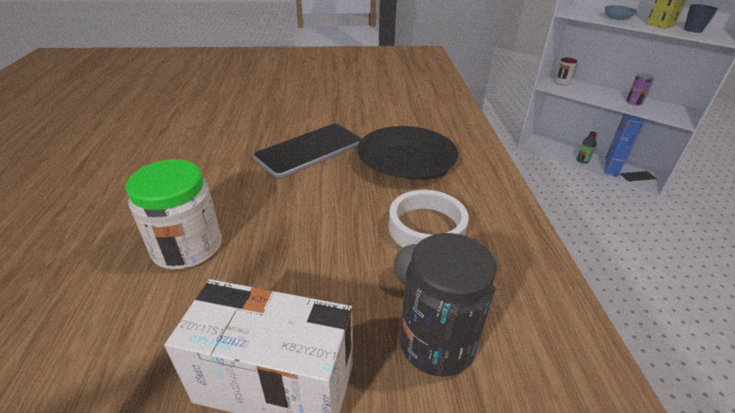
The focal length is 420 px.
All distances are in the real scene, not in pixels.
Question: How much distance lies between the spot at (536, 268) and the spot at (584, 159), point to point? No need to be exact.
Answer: around 182 cm

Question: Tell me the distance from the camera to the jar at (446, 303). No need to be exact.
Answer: around 30 cm

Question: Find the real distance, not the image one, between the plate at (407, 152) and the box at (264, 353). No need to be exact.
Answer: around 42 cm

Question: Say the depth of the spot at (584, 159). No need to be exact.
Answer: around 204 cm

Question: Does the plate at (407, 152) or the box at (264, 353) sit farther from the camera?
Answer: the plate

